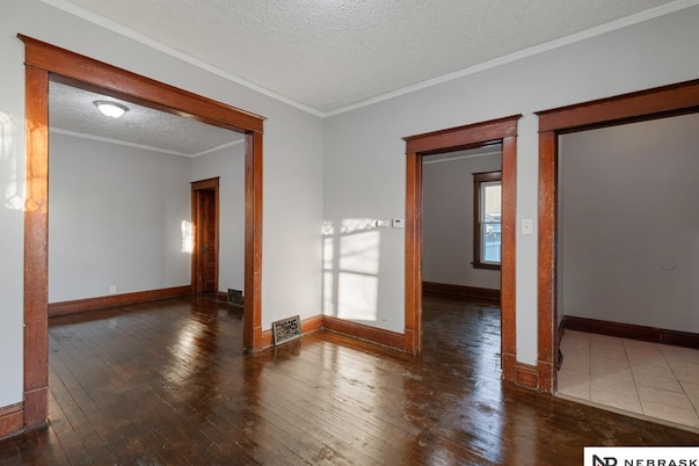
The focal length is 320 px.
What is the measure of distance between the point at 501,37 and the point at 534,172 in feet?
3.75

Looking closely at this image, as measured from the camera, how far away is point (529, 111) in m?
2.84

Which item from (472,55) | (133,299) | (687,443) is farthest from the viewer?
(133,299)

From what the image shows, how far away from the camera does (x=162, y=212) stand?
629 cm

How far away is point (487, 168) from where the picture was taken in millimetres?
6436

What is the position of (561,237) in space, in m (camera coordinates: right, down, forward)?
(2.92, 0.06, 4.48)

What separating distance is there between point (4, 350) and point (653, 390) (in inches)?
190

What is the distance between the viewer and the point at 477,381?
2862 mm

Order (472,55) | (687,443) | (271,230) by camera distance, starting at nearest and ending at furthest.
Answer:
(687,443) → (472,55) → (271,230)

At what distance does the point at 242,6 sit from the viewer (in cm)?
231

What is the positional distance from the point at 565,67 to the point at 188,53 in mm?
3259

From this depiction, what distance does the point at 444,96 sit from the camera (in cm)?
333

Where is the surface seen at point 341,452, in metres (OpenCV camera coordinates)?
(-0.05, 1.31, 1.92)

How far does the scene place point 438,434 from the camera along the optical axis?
82.9 inches

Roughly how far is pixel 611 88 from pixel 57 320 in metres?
7.05

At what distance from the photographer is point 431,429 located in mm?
2156

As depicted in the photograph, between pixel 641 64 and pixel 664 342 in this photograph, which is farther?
pixel 664 342

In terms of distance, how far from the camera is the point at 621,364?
328 centimetres

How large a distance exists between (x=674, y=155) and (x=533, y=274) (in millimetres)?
2824

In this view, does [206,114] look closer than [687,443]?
No

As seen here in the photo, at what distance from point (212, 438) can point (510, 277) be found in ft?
8.67

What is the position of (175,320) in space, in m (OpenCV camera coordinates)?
(-2.56, 1.29, 4.72)

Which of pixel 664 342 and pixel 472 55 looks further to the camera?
pixel 664 342
